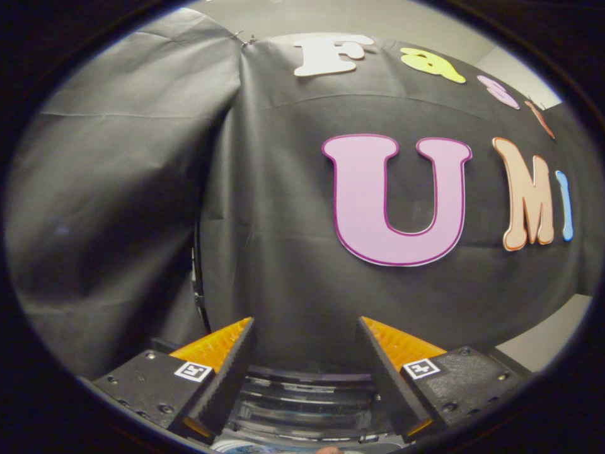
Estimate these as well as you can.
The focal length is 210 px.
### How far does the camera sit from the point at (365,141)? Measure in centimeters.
~35.8 cm.

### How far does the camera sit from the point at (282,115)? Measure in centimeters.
~41.5 cm.

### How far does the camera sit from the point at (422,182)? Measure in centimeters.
~33.5 cm.

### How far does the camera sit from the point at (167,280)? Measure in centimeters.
~30.9 cm.

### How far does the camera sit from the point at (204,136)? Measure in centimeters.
~33.4 cm.

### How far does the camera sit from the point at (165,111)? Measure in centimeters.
~26.5 cm.

